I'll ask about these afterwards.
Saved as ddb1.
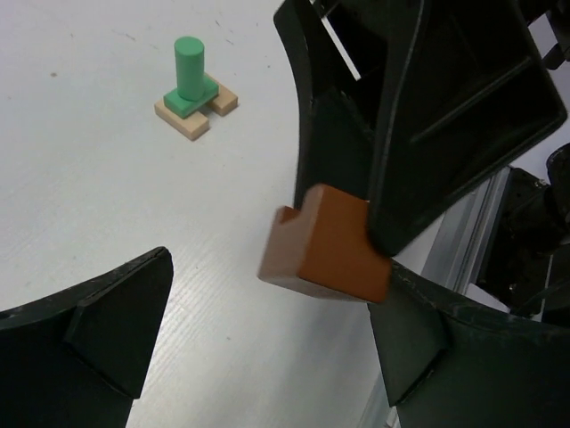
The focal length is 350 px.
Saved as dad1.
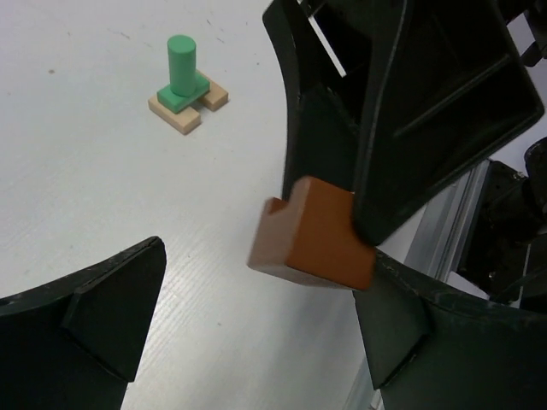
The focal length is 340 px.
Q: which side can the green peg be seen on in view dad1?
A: left
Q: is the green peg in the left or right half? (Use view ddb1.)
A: left
